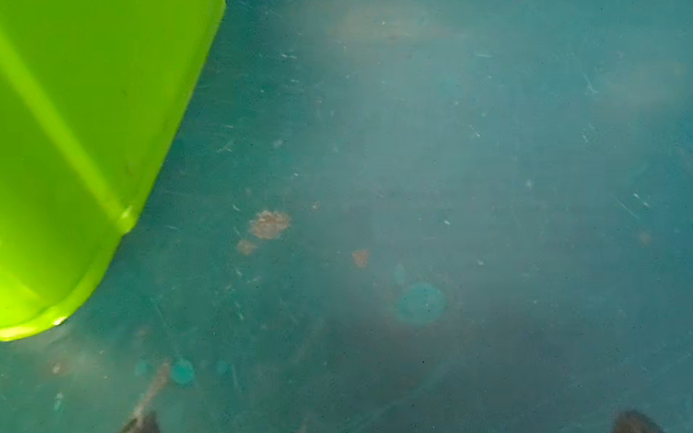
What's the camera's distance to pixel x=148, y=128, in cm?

21.4 centimetres

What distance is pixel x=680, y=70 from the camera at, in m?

0.243 metres

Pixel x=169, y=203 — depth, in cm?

21.4 centimetres

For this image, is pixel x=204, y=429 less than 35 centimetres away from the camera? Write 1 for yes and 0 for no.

1

